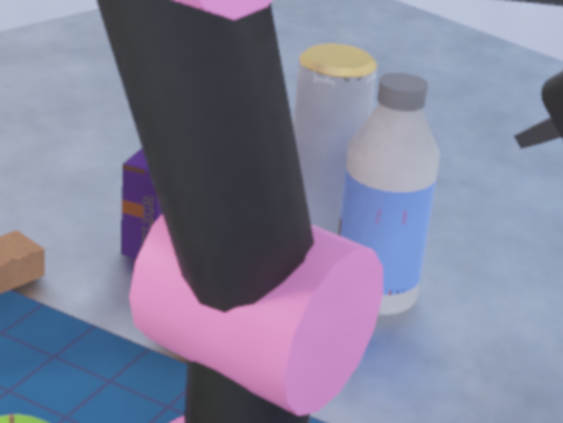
<question>How far is it from the bottle at <392, 186> over to the can at <330, 121>?
A: 12in B: 2in C: 6in D: 4in</question>
<answer>D</answer>
<question>For this image, determine the depth of the bottle at <392, 186>.
A: 48in B: 29in C: 11in D: 18in</question>
<answer>B</answer>
<question>Give me the depth of the can at <330, 121>.
A: 32in B: 100in C: 18in D: 56in</question>
<answer>A</answer>
<question>How far are the point at <313, 56> and the point at <251, 134> from each other?
A: 28in B: 8in C: 15in</question>
<answer>C</answer>
